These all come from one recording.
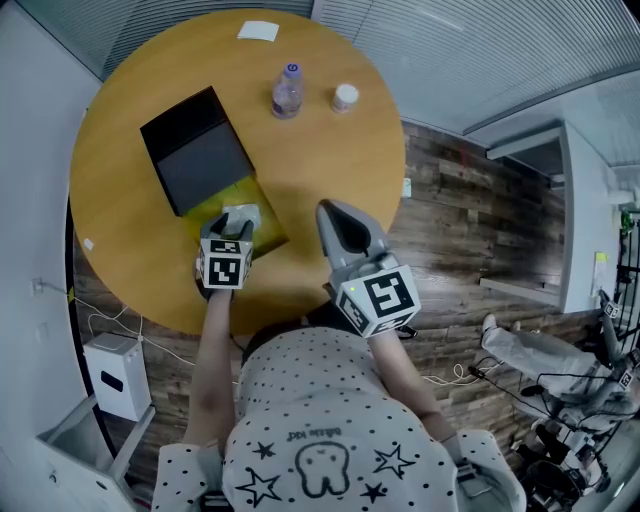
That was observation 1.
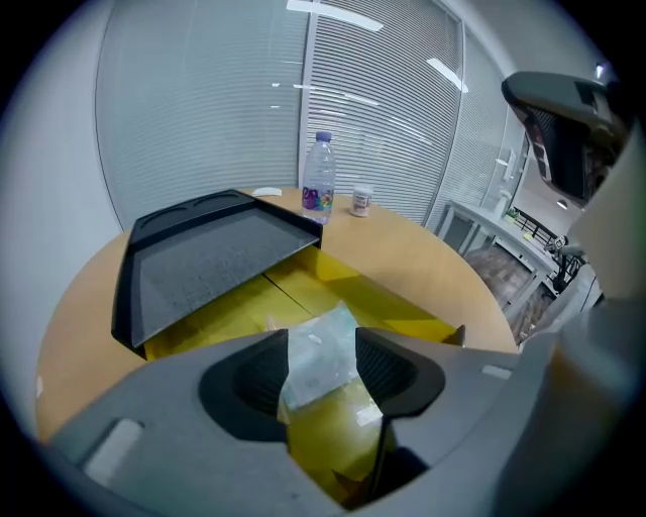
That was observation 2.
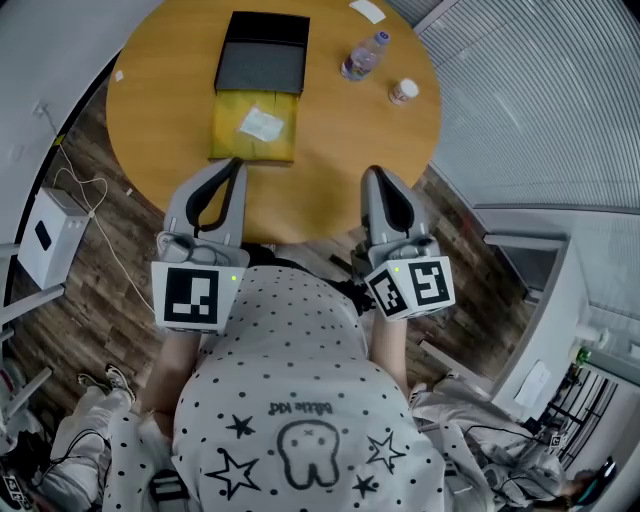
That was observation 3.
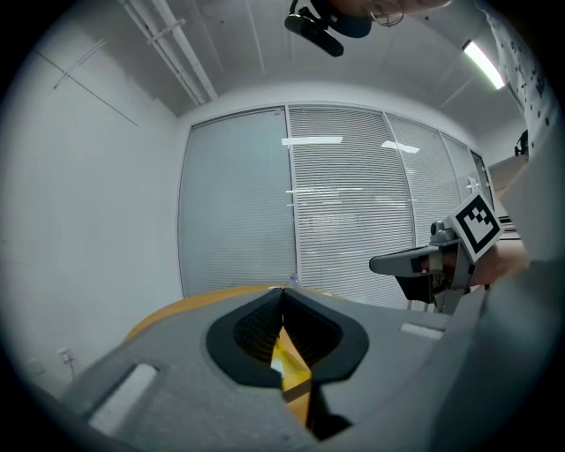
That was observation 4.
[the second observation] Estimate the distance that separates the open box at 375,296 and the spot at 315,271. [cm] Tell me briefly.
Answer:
That's roughly 8.6 centimeters.
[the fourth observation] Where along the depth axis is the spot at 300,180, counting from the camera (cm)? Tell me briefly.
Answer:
Roughly 105.6 centimeters from the viewpoint.
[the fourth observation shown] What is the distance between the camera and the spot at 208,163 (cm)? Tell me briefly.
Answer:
Approximately 112.8 centimeters.
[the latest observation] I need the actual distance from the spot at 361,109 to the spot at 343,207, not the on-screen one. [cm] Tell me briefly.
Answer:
Looks like 122.5 centimeters.
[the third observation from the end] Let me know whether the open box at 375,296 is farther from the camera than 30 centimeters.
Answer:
No.
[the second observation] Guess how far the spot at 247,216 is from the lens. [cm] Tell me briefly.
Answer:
I'd estimate 21.6 centimeters.
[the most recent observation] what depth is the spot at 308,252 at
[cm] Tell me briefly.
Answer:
Its depth is about 100.3 centimeters.
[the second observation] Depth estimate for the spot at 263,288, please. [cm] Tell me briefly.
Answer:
17.9 centimeters, roughly.
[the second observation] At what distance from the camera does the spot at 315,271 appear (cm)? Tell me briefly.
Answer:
Its depth is about 20.5 centimeters.
